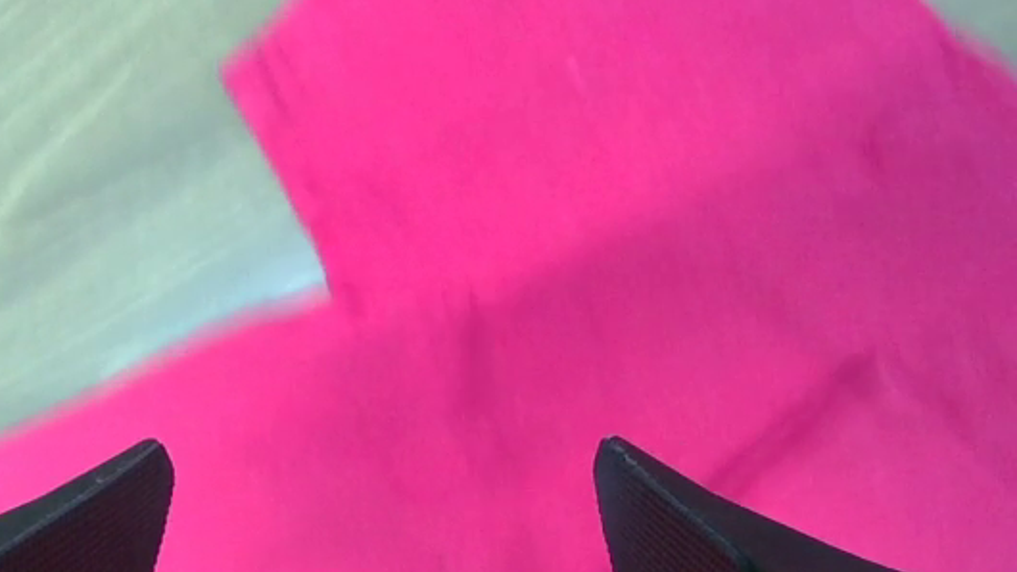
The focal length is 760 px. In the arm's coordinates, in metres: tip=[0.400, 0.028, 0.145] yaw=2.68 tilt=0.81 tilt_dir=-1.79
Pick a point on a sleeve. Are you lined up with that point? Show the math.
Sleeve: pixel (557, 104)
Going straight down, the gripper lands at: (476, 380)
Gap right in the image ~ 0.029 m
Gap up in the image ~ 0.094 m
Image right, in the arm's axes = (cos(yaw), sin(yaw)) = (cos(2.68), sin(2.68)) = (-0.895, 0.445)
Image up, in the arm's axes = (-sin(yaw), cos(yaw)) = (-0.445, -0.895)
Move = gap right * image right + gap up * image up = 0.029 * (-0.895, 0.445) + 0.094 * (-0.445, -0.895) = (-0.068, -0.071) m
New position = tip + move = (0.400, 0.028) + (-0.068, -0.071) = (0.332, -0.043) m
Length of the move = sqrt((-0.068)**2 + (-0.071)**2) = 0.098 m
Lined up (within 0.02 m)? 0.098 >= 0.02, so no
